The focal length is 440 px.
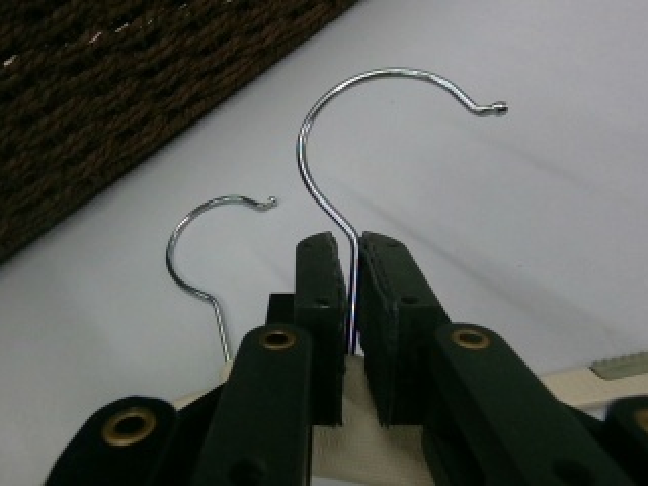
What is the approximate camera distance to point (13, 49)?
0.502 feet

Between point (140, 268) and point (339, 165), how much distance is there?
95 millimetres

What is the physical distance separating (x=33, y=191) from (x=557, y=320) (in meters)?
0.207

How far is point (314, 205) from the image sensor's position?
0.182 metres

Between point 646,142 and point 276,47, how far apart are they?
0.171 meters

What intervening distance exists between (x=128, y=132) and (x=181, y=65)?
0.128 ft

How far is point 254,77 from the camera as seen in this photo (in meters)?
0.230

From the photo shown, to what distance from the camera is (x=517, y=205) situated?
6.44 inches

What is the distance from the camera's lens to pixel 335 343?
7.9 cm

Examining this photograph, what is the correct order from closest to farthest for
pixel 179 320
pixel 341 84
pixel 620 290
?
pixel 620 290, pixel 179 320, pixel 341 84

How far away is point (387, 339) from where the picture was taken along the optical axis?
3.13 inches

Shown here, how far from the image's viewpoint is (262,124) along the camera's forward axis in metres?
0.215

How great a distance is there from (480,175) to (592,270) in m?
0.052

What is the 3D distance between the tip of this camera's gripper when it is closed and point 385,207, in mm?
68

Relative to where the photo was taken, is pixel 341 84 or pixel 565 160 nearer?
pixel 565 160

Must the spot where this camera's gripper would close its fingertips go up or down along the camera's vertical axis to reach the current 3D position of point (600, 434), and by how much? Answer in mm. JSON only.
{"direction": "down", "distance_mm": 19}

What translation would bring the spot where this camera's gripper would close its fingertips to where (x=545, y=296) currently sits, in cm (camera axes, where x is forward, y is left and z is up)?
(3.1, -6.6, -1.1)

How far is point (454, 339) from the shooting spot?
7.2 centimetres

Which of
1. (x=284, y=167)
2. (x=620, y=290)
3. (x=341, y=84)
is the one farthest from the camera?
(x=341, y=84)

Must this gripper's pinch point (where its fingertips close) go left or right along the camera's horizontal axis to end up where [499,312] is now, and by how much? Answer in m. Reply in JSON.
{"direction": "right", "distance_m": 0.051}

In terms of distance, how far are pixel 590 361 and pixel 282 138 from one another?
0.492ft

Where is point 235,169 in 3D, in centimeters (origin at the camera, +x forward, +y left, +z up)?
(20.2, 4.1, 3.4)

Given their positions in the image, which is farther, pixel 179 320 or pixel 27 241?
pixel 27 241

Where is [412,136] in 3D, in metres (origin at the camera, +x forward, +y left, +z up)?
(0.191, -0.038, 0.046)

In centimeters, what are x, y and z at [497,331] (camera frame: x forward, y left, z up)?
(14.1, -5.5, -2.8)

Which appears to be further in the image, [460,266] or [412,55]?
[412,55]

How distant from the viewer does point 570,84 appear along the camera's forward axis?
19.0 centimetres
